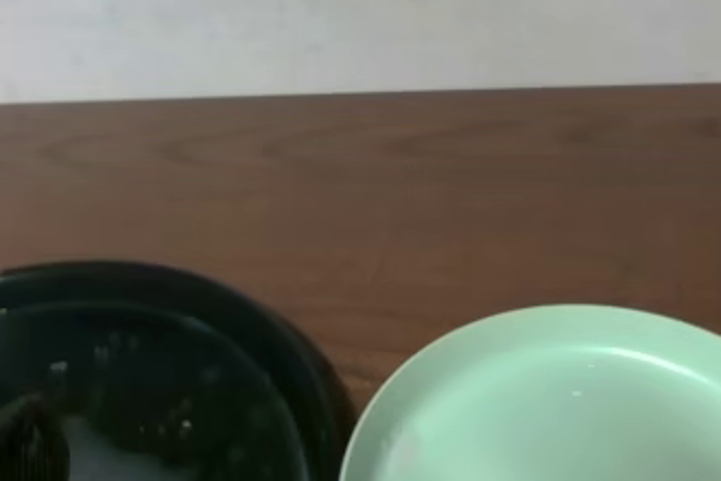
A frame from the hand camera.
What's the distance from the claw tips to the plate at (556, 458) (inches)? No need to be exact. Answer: approx. 8 inches
